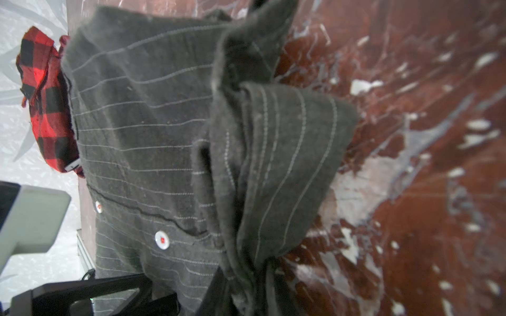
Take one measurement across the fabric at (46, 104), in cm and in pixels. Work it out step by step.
True size ≈ 22.3 cm
Endpoints: (40, 31), (52, 167)
Size in pixels = √((52 − 40)² + (167 − 31)²) = 137 px
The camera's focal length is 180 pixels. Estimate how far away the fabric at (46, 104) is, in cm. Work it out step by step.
Depth = focal length × true size ÷ size in pixels = 180 × 22.3 ÷ 137 = 29.3 cm
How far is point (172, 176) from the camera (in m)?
0.11
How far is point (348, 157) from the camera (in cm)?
7.0
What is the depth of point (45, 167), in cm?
50.2
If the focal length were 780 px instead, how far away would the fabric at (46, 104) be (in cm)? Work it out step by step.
Depth = focal length × true size ÷ size in pixels = 780 × 22.3 ÷ 137 = 127.0 cm
